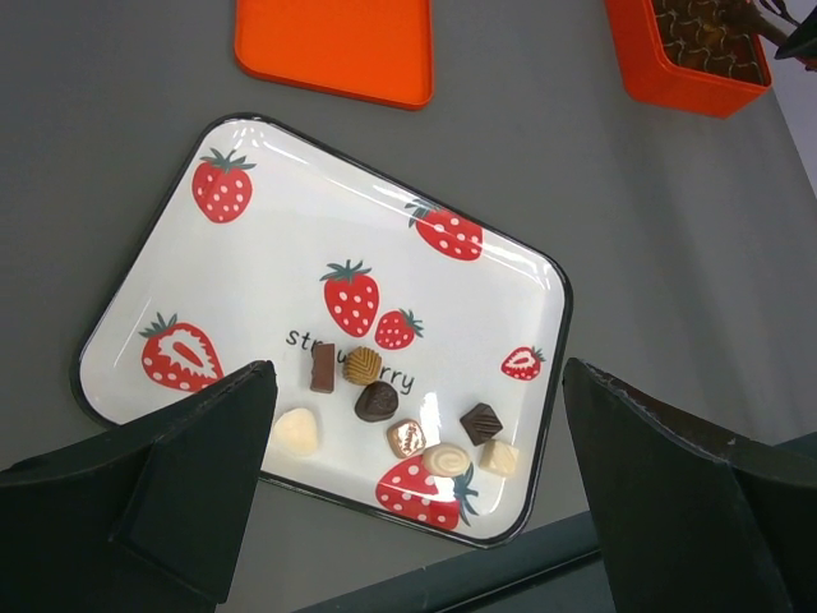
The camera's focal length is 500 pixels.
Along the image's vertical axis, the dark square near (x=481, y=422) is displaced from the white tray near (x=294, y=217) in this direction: down.
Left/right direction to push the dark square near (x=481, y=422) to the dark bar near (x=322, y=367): left.
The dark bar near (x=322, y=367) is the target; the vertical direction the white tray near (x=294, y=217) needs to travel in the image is down.
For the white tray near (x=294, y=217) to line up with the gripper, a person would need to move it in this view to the right.
